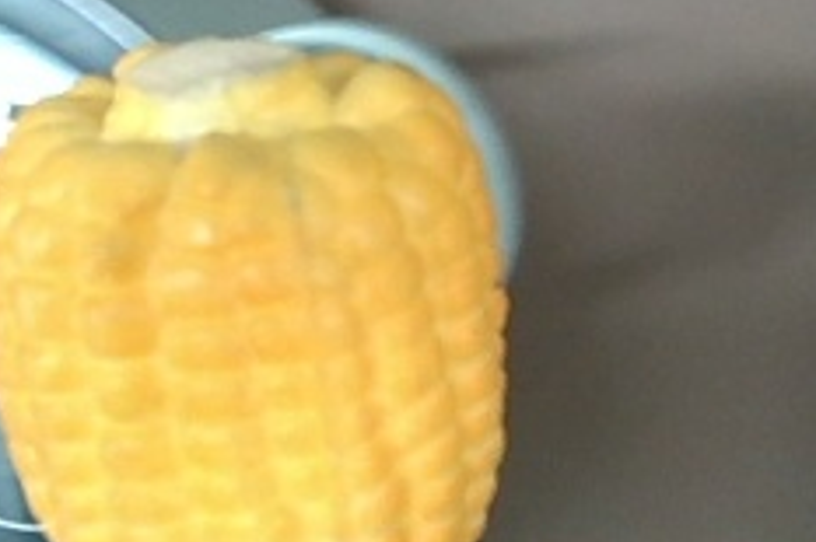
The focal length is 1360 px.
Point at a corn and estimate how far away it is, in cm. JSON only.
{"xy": [243, 271], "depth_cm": 10.7}
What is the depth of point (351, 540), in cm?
11.3
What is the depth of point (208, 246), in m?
0.11
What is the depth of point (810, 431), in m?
0.37
